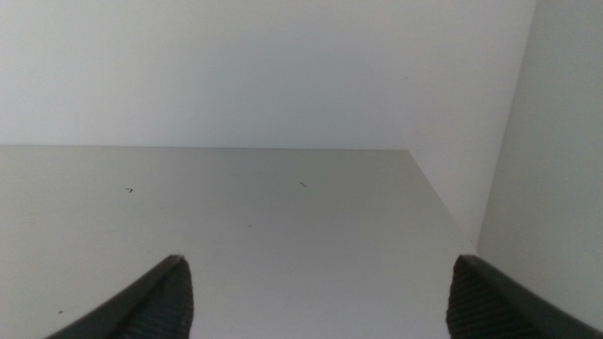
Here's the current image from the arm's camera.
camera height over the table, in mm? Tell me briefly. It's 265 millimeters up.
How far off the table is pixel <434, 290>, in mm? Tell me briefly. It's 0 millimeters up.
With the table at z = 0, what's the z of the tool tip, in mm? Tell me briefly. The drop is 186 millimeters.
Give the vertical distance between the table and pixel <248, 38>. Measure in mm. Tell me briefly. It's 167 millimeters up.
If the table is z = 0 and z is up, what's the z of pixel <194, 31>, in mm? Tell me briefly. Its height is 174 millimeters.
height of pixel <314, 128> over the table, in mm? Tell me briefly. It's 34 millimeters up.
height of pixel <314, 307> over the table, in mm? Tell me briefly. Its height is 0 millimeters.
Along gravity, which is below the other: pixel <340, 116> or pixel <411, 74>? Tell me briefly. It's pixel <340, 116>.
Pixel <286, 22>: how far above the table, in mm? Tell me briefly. It's 191 millimeters up.
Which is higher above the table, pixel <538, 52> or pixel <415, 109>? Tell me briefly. It's pixel <538, 52>.
